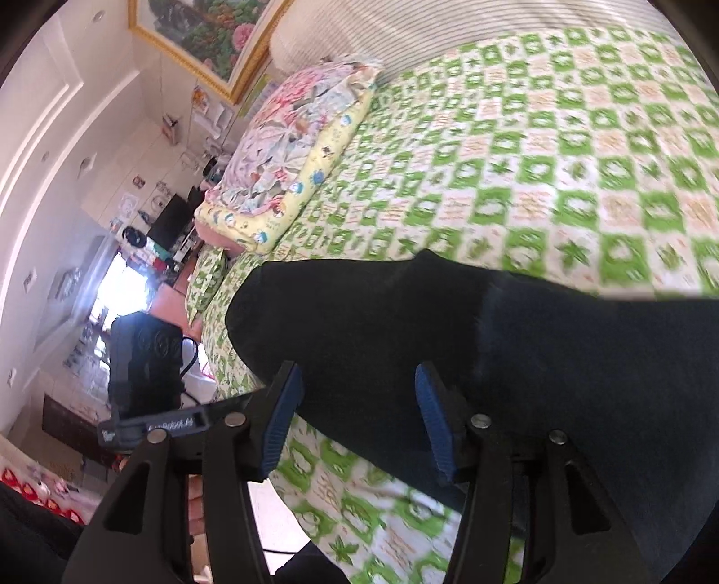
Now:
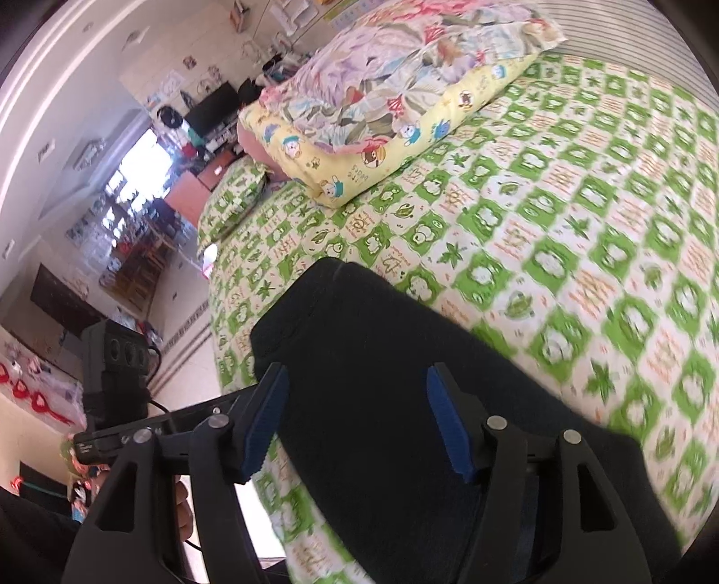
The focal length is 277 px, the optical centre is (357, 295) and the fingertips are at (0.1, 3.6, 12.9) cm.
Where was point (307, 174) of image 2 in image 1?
[242, 233]
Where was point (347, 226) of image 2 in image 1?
[275, 256]
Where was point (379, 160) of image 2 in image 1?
[283, 211]
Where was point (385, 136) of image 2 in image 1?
[280, 195]
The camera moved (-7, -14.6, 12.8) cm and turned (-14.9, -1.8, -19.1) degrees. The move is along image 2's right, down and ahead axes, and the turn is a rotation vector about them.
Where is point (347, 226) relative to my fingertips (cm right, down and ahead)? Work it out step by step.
Same point in image 1: (275, 256)
Lens distortion: small
With the camera's turn undone = (275, 256) rotated by (14.9, 1.8, 19.1) degrees = (309, 154)
Shift in y = 154 - 226 = -72 px
Pixels from centre = 154 - 295 = -141 px
Depth = (focal length * move down - pixels from centre * move ahead) / shift = (277 * (-14.6) - (-141) * 12.8) / (-72) = (-4044.2 - (-1804.8)) / (-72) = -2239.4 / (-72) = 31.1 cm
Right of the camera ≈ -1.1 cm
Down from the camera ≈ -7.9 cm
From the fingertips = (right, down, depth) - fingertips = (-1.1, -7.9, 31.1) - (0.1, 3.6, 12.9) = (-1.2, -11.5, 18.2) cm
Between the fingers? no
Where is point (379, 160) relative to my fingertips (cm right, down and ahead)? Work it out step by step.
Same point in image 1: (283, 211)
Lens distortion: small
With the camera's turn undone = (283, 211) rotated by (14.9, 1.8, 19.1) degrees = (331, 104)
Shift in y = 104 - 160 = -56 px
Pixels from centre = 104 - 295 = -191 px
Depth = (focal length * move down - pixels from centre * move ahead) / shift = (277 * (-14.6) - (-191) * 12.8) / (-56) = (-4044.2 - (-2444.8)) / (-56) = -1599.4 / (-56) = 28.6 cm
Right of the camera ≈ 2.6 cm
Down from the camera ≈ -15.2 cm
From the fingertips = (right, down, depth) - fingertips = (2.6, -15.2, 28.6) - (0.1, 3.6, 12.9) = (2.5, -18.8, 15.7) cm
Between the fingers? no
